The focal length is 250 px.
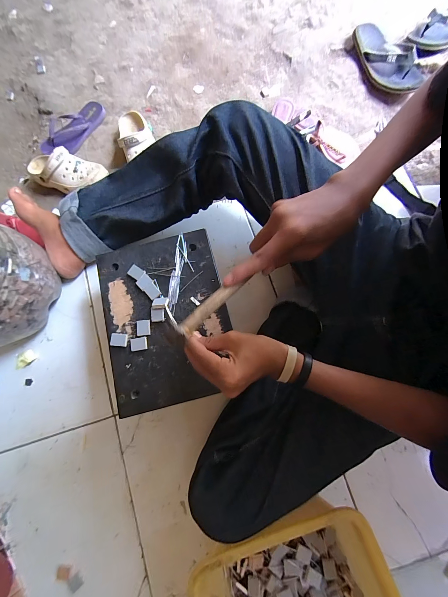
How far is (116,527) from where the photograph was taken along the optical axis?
465 mm

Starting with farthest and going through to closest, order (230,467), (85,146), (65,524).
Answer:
(85,146), (65,524), (230,467)

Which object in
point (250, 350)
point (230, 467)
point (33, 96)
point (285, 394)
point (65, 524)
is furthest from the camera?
point (33, 96)

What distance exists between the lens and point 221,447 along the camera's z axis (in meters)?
0.385

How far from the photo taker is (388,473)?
0.473 metres

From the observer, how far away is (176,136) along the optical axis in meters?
0.455

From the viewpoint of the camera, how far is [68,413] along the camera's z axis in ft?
1.663

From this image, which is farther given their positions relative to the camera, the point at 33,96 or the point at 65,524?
the point at 33,96

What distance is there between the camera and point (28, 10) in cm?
92.5

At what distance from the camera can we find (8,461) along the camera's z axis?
491 mm

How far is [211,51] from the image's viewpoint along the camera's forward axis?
0.810 meters

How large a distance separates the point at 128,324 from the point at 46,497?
0.391 metres

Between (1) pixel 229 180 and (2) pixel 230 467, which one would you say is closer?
(2) pixel 230 467

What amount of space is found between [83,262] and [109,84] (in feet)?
2.251

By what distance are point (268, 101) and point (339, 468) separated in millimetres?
941

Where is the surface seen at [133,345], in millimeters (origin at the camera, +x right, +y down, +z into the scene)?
(-145, 76, 398)

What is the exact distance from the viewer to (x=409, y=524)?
0.452 metres

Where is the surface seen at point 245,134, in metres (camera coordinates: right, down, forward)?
(0.034, -0.262, 0.396)

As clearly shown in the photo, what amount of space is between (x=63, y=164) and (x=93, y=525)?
82.5 centimetres

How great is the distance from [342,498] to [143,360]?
1.468 ft

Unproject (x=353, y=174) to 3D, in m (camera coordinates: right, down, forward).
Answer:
(0.151, -0.144, 0.290)

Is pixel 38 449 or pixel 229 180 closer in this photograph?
pixel 229 180

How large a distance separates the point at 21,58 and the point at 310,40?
100.7 centimetres
